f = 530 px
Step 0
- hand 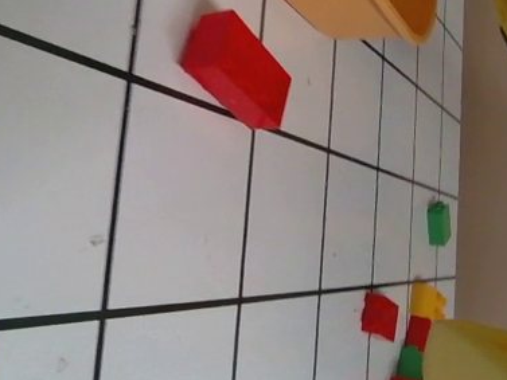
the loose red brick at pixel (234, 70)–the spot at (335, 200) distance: 18.0cm
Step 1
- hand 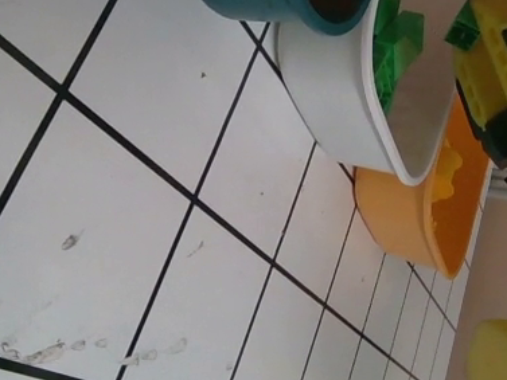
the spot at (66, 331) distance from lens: 21.9cm
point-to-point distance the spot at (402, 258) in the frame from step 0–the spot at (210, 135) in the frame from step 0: 32.1cm
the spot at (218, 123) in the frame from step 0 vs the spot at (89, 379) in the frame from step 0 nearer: The spot at (89, 379) in the frame from step 0
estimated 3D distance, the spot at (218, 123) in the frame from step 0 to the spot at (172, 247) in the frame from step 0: 7.1cm
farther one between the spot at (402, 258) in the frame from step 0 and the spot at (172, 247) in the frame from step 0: The spot at (402, 258) in the frame from step 0
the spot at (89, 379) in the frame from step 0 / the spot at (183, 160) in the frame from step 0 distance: 10.4cm
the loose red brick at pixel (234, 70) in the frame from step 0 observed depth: 24.8cm
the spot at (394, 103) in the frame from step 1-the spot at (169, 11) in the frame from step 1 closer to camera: The spot at (169, 11) in the frame from step 1
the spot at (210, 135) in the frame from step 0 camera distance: 27.2cm
